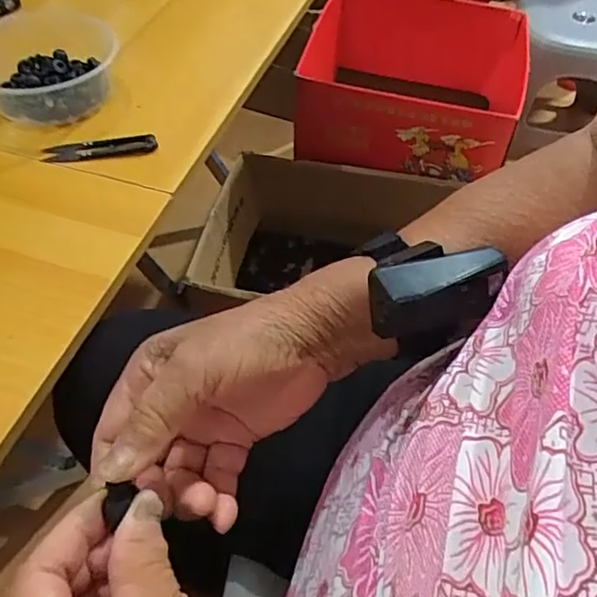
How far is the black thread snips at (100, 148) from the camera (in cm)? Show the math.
Edge pixels: (43, 156), (158, 143)
True span ≈ 10.8 cm
Span in the image = √((158 - 43)² + (156 - 143)²) = 116 px
Focal length ≈ 580 px
Depth = focal length · true span / span in the image = 580 · 10.8 / 116 = 54.0 cm
